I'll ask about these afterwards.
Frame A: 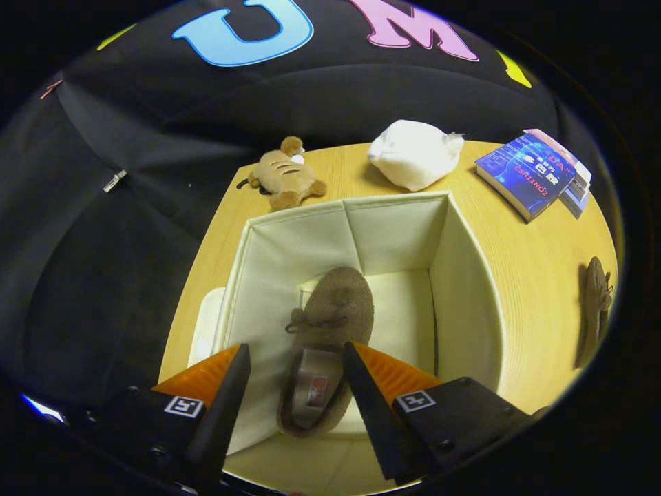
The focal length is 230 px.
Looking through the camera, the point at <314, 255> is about 0.253 m away.
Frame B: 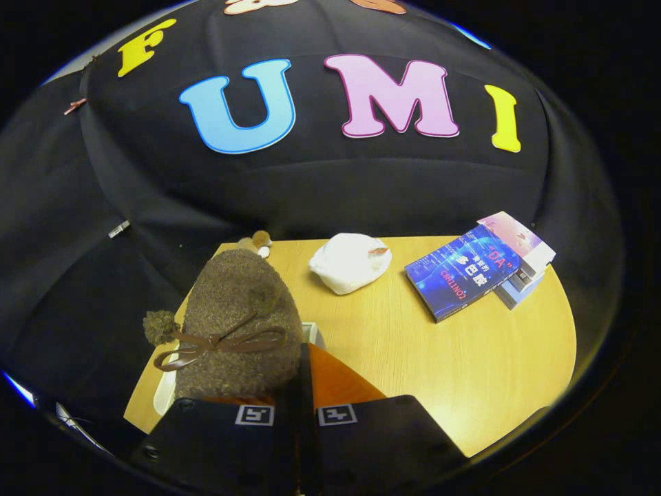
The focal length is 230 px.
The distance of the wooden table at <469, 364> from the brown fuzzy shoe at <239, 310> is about 0.458 m.
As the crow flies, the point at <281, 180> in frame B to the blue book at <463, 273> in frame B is 0.570 m.
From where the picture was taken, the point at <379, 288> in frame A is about 0.297 m away.
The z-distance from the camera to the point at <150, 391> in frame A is 0.052 m.
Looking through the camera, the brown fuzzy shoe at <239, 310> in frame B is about 0.120 m away.
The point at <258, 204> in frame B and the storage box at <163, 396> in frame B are 0.706 m apart.
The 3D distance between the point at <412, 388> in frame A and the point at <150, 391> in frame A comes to 0.118 m.
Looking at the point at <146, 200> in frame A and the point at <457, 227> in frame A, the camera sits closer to the point at <457, 227> in frame A.
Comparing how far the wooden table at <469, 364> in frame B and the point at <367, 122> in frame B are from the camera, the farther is the point at <367, 122> in frame B.
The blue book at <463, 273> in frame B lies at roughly 0.453 m from the camera.
